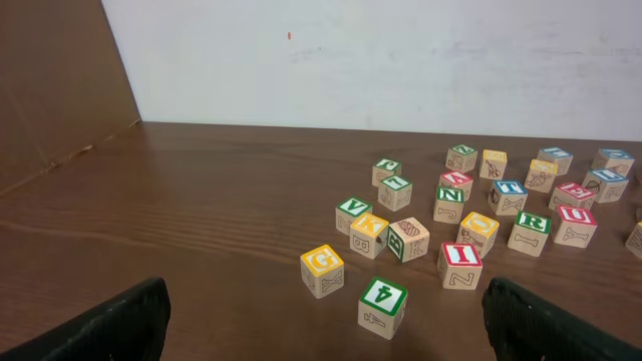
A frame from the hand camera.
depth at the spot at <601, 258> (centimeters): 32.1
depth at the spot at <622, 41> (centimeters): 47.5
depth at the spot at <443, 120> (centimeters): 58.3
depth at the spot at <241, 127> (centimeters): 65.1
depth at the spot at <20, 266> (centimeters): 34.0
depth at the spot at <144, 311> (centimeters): 8.5
